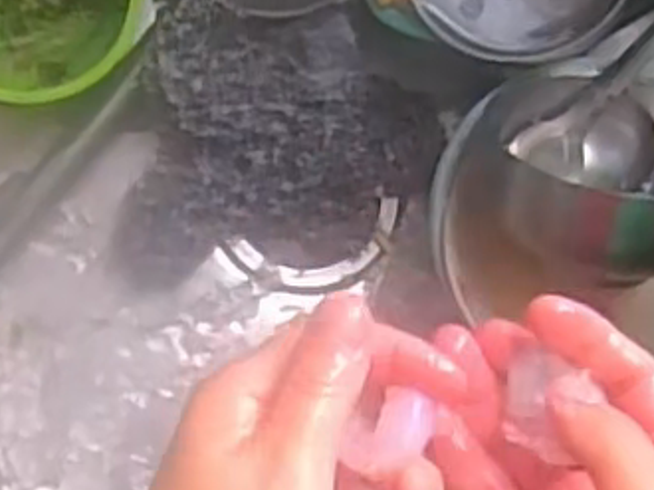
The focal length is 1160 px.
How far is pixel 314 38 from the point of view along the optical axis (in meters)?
0.633

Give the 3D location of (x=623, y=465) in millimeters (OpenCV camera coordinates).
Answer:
(79, 58, 317)

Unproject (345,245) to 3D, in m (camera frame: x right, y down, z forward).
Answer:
(0.011, 0.000, 0.666)

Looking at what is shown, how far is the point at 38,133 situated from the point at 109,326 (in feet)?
0.383

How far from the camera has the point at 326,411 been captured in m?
0.321

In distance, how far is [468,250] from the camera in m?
0.598

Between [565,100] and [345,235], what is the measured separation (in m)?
0.143

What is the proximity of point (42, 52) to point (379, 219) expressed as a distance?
8.46 inches

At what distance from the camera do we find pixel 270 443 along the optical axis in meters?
0.317

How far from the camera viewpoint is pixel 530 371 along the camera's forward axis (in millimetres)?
362

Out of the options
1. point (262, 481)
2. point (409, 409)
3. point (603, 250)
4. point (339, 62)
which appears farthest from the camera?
point (339, 62)

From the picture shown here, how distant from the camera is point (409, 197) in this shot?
67.4cm

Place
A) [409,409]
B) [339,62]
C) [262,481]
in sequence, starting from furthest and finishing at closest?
[339,62]
[409,409]
[262,481]

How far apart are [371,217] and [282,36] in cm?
11.5

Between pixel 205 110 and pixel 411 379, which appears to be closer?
pixel 411 379

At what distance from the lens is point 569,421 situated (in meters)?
0.336

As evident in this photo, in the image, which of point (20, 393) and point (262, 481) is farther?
point (20, 393)

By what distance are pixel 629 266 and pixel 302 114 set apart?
18.8cm

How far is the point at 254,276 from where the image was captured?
66.6 centimetres

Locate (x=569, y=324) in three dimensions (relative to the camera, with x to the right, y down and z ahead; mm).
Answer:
(73, 24, 357)

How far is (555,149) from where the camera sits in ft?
2.060

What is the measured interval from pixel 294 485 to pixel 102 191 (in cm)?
37.9

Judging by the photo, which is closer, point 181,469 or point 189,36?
point 181,469
